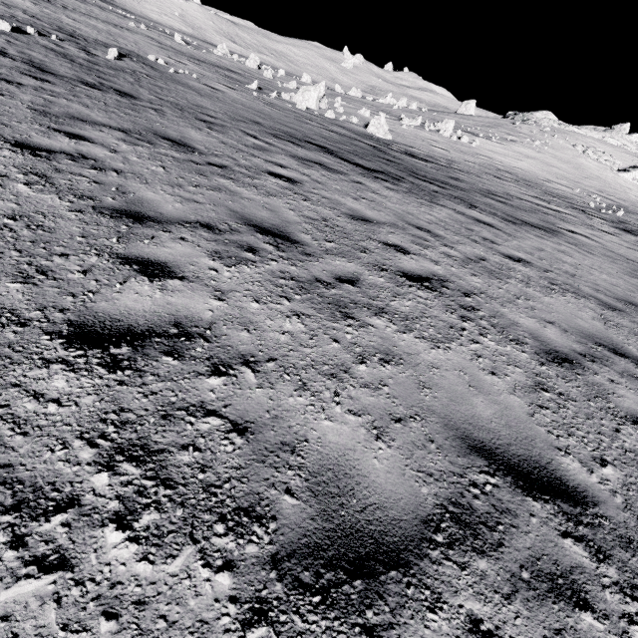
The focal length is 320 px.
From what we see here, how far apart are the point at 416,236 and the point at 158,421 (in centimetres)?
605

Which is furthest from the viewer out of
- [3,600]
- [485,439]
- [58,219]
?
[58,219]

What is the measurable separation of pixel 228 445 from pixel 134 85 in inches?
506

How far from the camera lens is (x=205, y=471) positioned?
185 cm

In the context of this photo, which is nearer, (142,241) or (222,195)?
(142,241)

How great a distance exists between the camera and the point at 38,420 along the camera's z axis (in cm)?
179

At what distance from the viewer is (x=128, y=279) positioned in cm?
294

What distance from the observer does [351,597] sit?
62.6 inches

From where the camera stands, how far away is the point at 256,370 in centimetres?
255

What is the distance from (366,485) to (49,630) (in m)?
1.59

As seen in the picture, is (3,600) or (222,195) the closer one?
(3,600)

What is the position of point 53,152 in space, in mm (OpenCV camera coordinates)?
(-3829, -2407, 4598)

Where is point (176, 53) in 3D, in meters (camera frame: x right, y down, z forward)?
(-10.63, -19.88, 23.88)

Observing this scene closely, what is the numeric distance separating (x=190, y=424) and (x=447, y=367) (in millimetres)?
2551

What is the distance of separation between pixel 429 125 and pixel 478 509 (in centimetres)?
3969

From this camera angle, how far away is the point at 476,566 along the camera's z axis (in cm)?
188

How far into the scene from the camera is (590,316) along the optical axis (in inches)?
239

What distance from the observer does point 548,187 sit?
985 inches

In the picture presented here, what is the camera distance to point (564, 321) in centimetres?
545

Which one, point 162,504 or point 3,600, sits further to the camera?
point 162,504

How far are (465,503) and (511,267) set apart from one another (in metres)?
6.32

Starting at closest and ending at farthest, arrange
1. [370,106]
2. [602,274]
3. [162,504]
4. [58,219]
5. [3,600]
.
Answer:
[3,600] → [162,504] → [58,219] → [602,274] → [370,106]

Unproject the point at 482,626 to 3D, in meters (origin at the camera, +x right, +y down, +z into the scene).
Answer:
(0.85, 1.60, 1.66)
